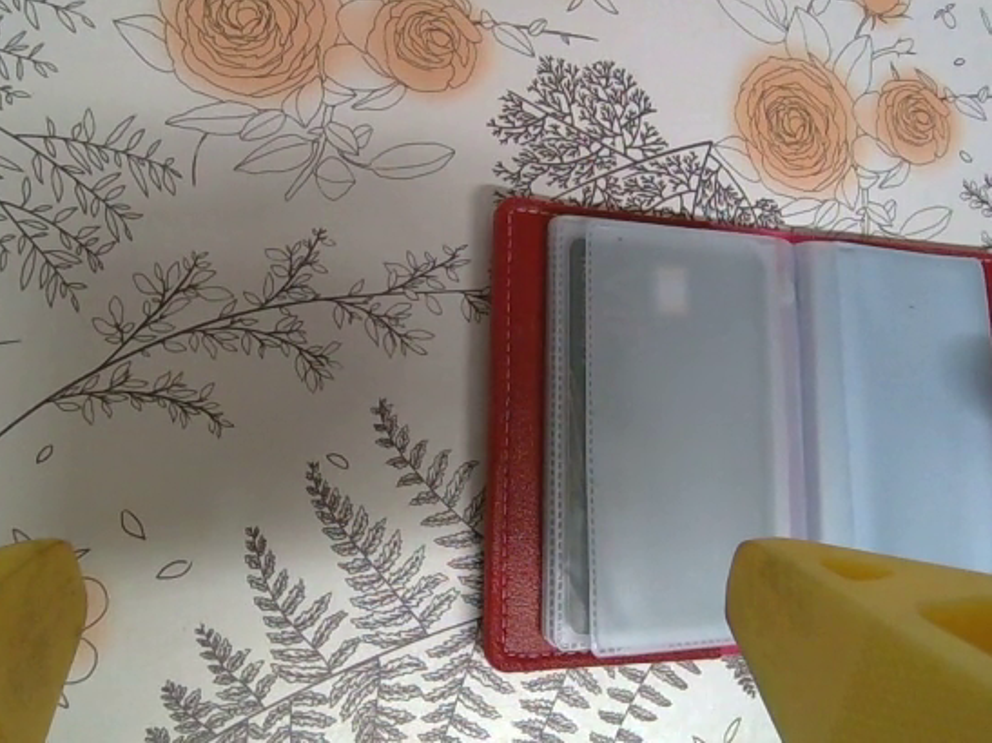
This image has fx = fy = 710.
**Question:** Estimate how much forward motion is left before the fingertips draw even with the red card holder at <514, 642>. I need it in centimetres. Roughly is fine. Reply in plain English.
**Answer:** The along-axis distance from the fingertips to the red card holder at <514, 642> works out to 3 centimetres.

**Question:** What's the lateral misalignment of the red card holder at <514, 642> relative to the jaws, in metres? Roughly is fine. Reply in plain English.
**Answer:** Seen from the wrist camera, the red card holder at <514, 642> is offset from the fingertips by 0.02 metres to the right.

